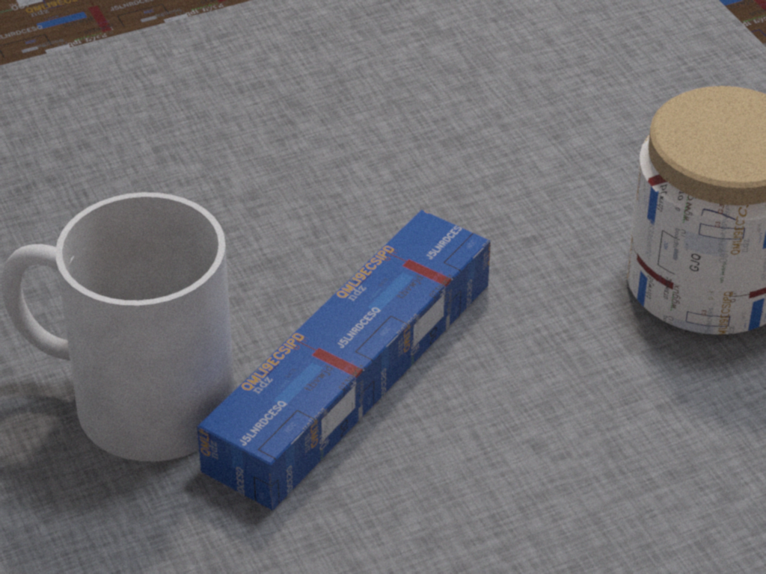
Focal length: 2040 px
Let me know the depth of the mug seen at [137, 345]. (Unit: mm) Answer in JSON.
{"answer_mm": 944}
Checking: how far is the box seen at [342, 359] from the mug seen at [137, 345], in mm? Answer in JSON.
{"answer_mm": 111}
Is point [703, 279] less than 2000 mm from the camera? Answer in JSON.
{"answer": true}
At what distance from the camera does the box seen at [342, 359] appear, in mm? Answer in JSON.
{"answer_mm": 1003}
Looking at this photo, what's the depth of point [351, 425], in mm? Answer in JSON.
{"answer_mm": 1013}
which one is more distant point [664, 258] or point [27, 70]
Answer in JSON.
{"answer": "point [27, 70]"}
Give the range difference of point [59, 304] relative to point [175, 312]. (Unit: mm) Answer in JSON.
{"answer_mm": 144}
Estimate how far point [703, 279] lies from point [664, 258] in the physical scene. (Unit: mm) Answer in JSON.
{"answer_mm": 23}
